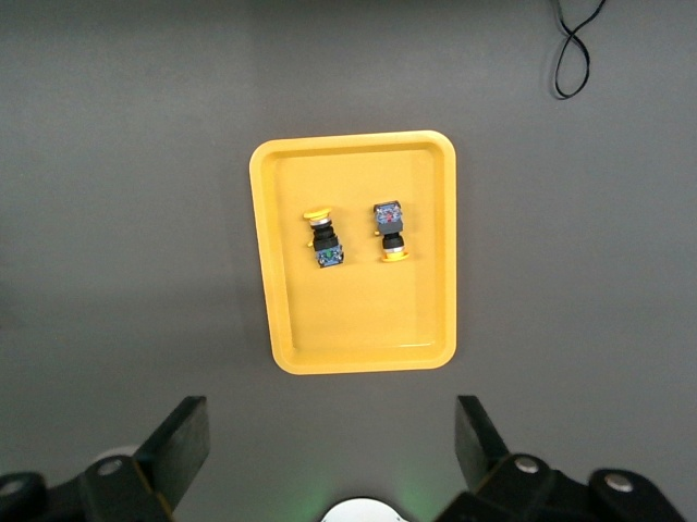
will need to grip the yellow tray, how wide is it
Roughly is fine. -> Maybe 10 inches.
